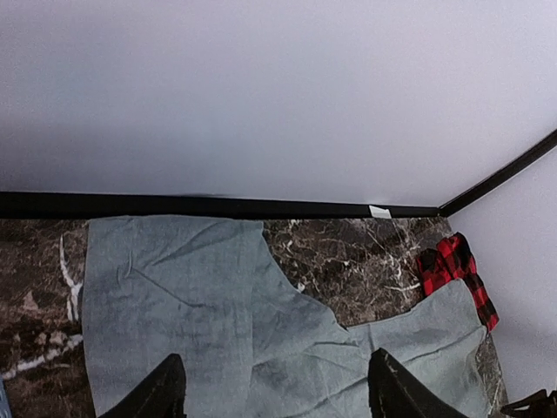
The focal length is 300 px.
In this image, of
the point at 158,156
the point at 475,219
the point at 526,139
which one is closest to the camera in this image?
the point at 158,156

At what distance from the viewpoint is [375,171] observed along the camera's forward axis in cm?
41.3

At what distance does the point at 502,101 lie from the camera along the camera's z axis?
0.32 metres

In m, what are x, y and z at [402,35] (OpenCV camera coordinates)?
(0.105, -0.140, 0.195)

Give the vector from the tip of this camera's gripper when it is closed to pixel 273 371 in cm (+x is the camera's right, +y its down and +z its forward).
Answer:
(0.0, 8.9, 14.6)

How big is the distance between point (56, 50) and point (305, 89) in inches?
7.38

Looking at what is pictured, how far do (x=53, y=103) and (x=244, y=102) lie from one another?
0.479 feet

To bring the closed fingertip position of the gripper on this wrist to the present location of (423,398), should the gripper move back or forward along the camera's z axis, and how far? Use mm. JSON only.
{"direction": "back", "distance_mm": 34}

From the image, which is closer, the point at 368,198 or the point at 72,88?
the point at 72,88

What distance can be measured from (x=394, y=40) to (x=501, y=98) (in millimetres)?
256

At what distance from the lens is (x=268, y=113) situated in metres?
0.24

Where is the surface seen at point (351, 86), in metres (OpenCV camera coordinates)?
(0.070, -0.108, 0.240)

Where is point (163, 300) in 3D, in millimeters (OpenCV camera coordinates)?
(-86, 72, 220)

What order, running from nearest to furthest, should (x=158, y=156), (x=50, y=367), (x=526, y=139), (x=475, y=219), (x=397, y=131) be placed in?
1. (x=50, y=367)
2. (x=158, y=156)
3. (x=397, y=131)
4. (x=526, y=139)
5. (x=475, y=219)

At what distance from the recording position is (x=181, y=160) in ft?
0.87

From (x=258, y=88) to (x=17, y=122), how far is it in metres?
0.19

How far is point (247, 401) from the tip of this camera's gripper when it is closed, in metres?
0.15

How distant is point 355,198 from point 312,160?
0.18m

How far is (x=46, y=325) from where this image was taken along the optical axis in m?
0.17

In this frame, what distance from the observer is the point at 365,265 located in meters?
0.41

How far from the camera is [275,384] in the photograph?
23.2 centimetres

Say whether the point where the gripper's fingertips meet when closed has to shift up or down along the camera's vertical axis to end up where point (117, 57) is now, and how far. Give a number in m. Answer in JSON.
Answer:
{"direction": "up", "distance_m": 0.149}

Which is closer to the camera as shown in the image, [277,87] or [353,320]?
[277,87]

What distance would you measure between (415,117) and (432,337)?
33.3cm

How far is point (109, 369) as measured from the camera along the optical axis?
6.75 inches

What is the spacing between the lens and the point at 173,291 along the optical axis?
228 millimetres
